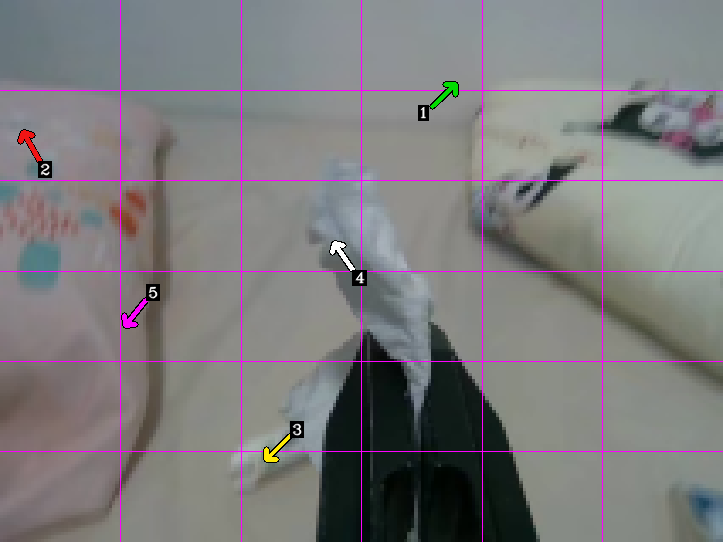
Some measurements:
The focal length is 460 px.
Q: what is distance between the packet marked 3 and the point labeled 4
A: 25.7 centimeters
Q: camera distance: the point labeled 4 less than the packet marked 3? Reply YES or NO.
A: YES
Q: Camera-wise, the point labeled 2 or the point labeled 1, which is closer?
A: the point labeled 2
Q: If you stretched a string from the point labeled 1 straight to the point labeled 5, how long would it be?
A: 74.1 centimeters
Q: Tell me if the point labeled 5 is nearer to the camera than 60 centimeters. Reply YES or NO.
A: YES
